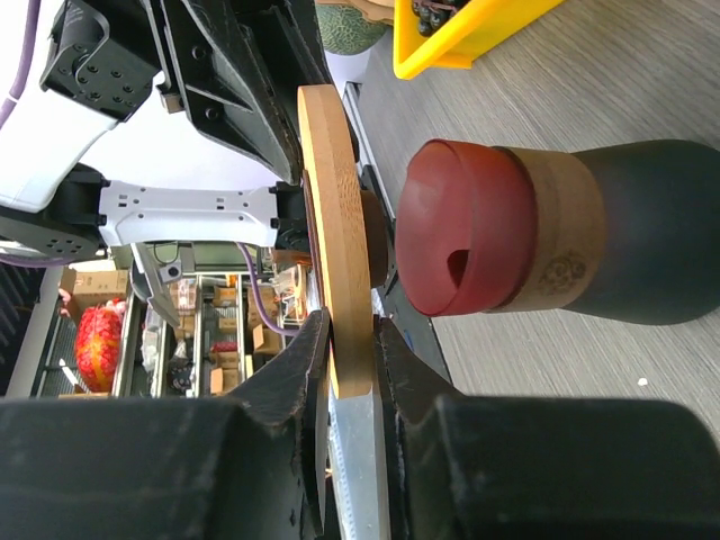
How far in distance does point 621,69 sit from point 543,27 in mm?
82

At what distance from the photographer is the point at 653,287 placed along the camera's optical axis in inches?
6.95

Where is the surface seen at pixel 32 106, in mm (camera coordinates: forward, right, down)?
(321, -243, -120)

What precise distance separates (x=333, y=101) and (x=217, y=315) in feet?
14.377

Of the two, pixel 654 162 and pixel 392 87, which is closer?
pixel 654 162

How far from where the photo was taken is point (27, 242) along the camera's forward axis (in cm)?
44.8

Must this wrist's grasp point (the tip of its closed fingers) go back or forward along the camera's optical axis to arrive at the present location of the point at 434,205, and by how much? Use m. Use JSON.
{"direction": "forward", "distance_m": 0.027}

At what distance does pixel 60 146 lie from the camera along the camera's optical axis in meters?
0.357

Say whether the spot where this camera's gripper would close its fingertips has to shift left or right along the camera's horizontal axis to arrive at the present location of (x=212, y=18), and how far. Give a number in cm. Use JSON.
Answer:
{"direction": "left", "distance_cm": 6.0}

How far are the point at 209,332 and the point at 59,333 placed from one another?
1410 mm

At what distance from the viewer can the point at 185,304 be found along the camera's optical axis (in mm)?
4210

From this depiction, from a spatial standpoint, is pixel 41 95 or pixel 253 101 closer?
pixel 253 101

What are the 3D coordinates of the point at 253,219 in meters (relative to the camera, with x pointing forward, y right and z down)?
(0.525, -0.129, -0.059)

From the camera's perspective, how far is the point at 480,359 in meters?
0.380

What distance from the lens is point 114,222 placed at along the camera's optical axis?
1.561ft

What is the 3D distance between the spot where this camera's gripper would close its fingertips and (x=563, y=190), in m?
0.091

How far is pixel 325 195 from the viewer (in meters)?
0.121

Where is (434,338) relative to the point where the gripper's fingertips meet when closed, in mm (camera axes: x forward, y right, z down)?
(312, 79, 53)

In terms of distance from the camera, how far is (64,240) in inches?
18.03

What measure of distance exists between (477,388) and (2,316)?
4.748m

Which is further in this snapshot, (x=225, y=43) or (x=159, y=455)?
(x=225, y=43)

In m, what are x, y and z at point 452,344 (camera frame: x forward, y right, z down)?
(0.428, 0.088, 0.073)

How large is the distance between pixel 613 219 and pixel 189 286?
4.479 metres

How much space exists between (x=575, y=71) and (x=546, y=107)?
3.0 centimetres

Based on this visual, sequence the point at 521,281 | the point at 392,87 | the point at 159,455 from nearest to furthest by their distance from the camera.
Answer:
1. the point at 159,455
2. the point at 521,281
3. the point at 392,87

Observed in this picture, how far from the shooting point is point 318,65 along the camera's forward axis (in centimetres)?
19.5

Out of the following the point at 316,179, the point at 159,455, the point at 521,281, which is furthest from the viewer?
the point at 521,281
